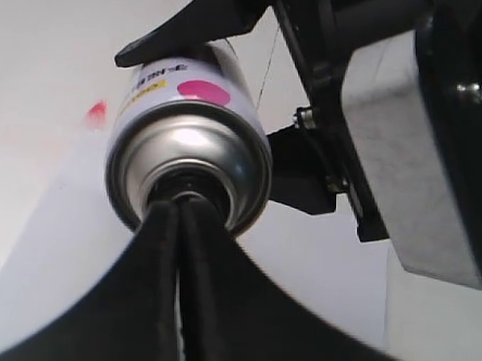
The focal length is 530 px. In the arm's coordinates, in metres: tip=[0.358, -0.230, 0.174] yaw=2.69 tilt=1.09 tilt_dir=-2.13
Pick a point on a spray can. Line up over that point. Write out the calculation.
Spray can: pixel (194, 137)
Going straight down, the gripper lands: below the image
Gap right in the image ≈ 0.005 m
Gap up in the image ≈ 0.044 m
Image right, in the arm's axes = (cos(yaw), sin(yaw)) = (cos(2.69), sin(2.69)) = (-0.900, 0.436)
Image up, in the arm's axes = (-sin(yaw), cos(yaw)) = (-0.436, -0.900)
Move = gap right × image right + gap up × image up = 0.005 × (-0.900, 0.436) + 0.044 × (-0.436, -0.900) = (-0.024, -0.037) m
Target = tip + move = (0.358, -0.230) + (-0.024, -0.037) = (0.334, -0.267) m
Distance to move = √((-0.024)² + (-0.037)²) = 0.044 m
Already lined up (within 0.02 m)? 0.044 ≥ 0.02, so no
